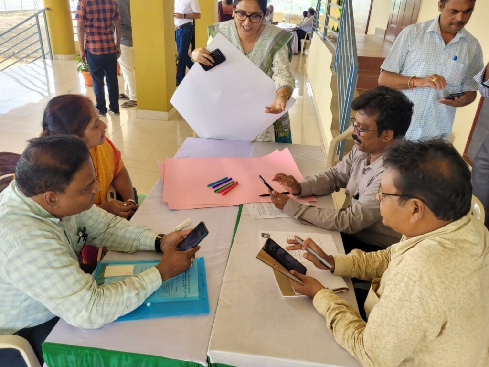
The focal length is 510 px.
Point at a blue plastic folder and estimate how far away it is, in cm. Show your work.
Position in the image: (167, 305)
Endpoints: (98, 283), (208, 301)
Span in pixels = sqrt((208 - 98)**2 + (301 - 283)**2) = 111 px
Physical span ~ 35.7 cm
Distance from the camera = focal length * physical span / span in pixels = 510 * 35.7 / 111 = 164.0 cm
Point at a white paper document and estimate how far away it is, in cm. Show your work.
Position in the image: (227, 97)
Endpoints: (177, 88), (289, 107)
Span in pixels = sqrt((289 - 177)**2 + (107 - 88)**2) = 114 px
Physical span ~ 62.4 cm
Distance from the camera = focal length * physical span / span in pixels = 510 * 62.4 / 114 = 279.2 cm
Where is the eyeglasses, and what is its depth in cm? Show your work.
Position in the image: (398, 195)
Endpoints: (377, 193), (429, 205)
Span in pixels = sqrt((429 - 377)**2 + (205 - 193)**2) = 53 px
Physical span ~ 16.8 cm
Distance from the camera = focal length * physical span / span in pixels = 510 * 16.8 / 53 = 161.7 cm
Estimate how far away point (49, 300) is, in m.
1.551
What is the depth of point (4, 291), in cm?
164.8
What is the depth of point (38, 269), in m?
1.551
